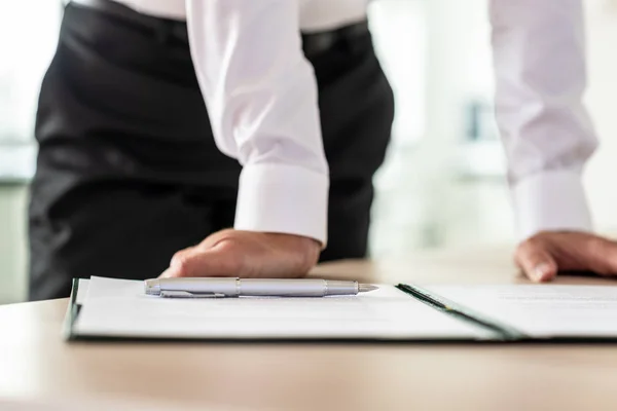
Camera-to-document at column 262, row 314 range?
64.8 centimetres
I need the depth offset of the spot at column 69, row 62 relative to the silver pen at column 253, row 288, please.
34.5 centimetres
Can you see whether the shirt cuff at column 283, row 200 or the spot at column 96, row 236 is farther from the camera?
the spot at column 96, row 236
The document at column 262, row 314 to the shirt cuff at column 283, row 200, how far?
25.1 centimetres
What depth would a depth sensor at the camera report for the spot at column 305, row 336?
59.3 centimetres
